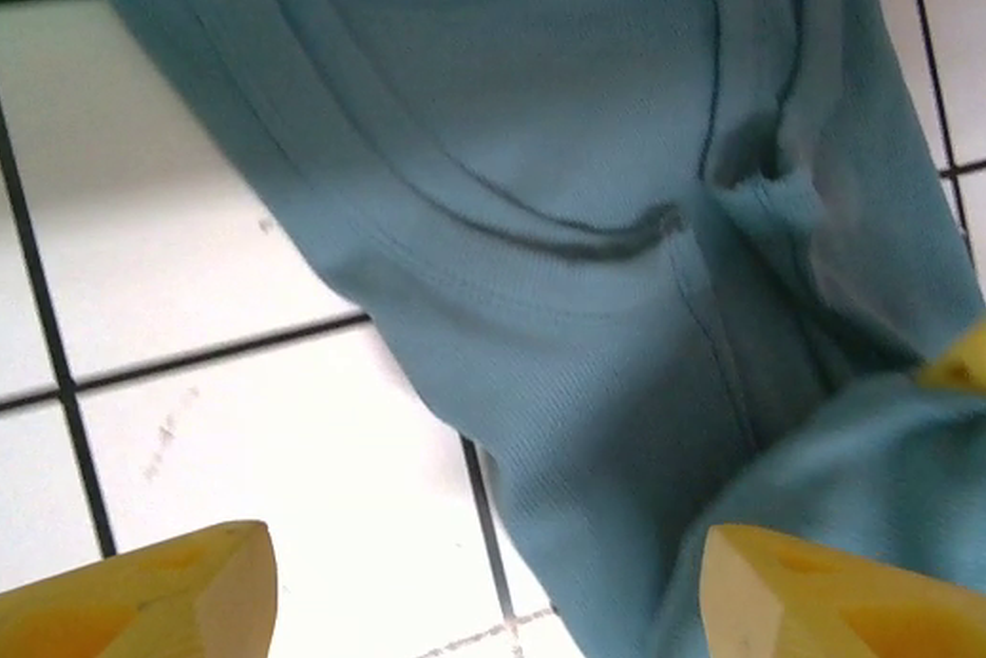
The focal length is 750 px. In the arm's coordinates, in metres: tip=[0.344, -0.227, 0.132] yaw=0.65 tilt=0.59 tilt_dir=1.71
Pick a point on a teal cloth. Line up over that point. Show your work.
Teal cloth: at (605, 156)
Going straight down, the gripper lands at: (349, 425)
Error right in the image ≈ 0.078 m
Error up in the image ≈ 0.080 m
Image right, in the arm's axes = (cos(yaw), sin(yaw)) = (cos(0.65), sin(0.65)) = (0.796, 0.605)
Image up, in the arm's axes = (-sin(yaw), cos(yaw)) = (-0.605, 0.796)
Move = error right × image right + error up × image up = 0.078 × (0.796, 0.605) + 0.080 × (-0.605, 0.796) = (0.014, 0.111) m
Target = tip + move = (0.344, -0.227) + (0.014, 0.111) = (0.358, -0.116) m
Distance to move = √(0.014² + 0.111²) = 0.112 m
Lined up already (within 0.02 m)? 0.112 ≥ 0.02, so no
